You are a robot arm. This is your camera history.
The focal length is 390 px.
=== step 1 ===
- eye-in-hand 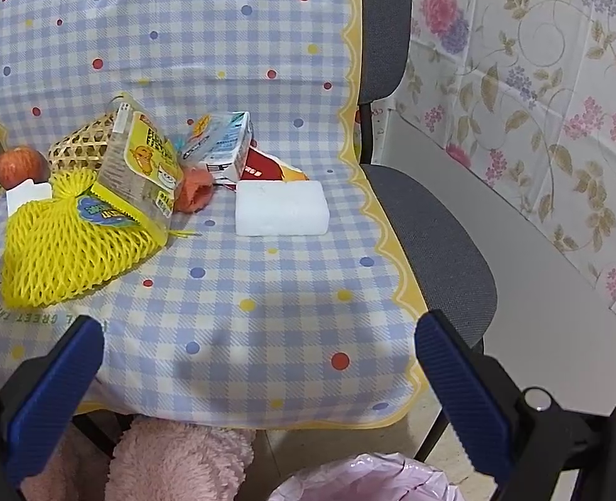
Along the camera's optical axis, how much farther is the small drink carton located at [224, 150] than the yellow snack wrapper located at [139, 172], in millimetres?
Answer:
133 millimeters farther.
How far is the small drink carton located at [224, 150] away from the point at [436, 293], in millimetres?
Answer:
I'd say 306 millimeters.
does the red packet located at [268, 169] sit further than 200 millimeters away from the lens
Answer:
yes
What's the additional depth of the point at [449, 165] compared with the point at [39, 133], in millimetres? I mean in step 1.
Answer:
267 millimeters behind.
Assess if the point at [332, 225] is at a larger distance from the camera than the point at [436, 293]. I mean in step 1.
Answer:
yes
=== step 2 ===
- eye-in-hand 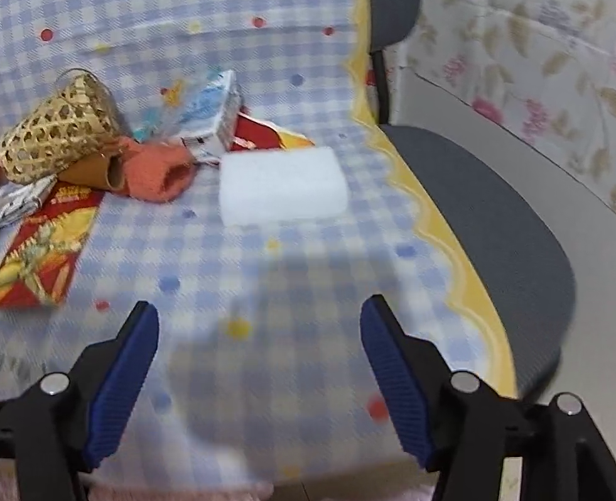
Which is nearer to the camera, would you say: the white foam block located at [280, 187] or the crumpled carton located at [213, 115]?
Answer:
The nearer one is the white foam block.
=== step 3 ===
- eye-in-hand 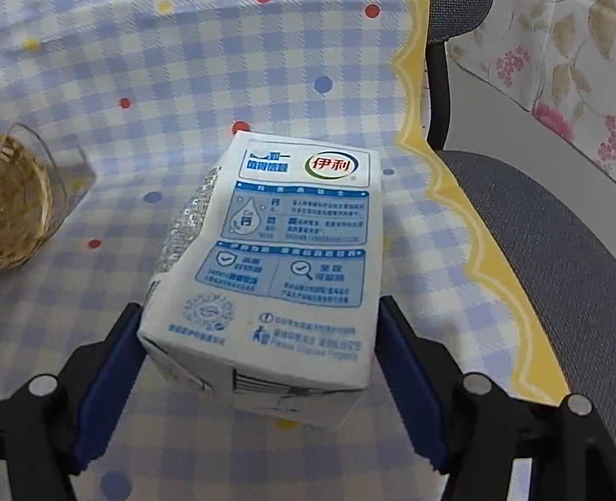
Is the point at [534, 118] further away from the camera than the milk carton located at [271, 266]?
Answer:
yes
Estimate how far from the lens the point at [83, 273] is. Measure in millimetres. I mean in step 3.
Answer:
It's roughly 211 millimeters from the lens.
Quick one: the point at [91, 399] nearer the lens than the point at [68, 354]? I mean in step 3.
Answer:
yes
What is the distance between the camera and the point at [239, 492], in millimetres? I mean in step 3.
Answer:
It's roughly 136 millimeters from the lens.
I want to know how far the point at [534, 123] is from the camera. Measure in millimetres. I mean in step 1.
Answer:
Approximately 513 millimeters.
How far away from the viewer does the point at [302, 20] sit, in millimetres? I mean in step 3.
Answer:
That's 249 millimeters.
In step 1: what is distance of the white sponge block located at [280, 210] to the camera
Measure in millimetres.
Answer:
413 millimeters, roughly.
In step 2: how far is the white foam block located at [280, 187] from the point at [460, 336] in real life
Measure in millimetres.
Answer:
About 172 millimeters apart.
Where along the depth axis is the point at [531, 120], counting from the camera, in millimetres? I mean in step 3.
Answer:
Estimated at 456 millimeters.
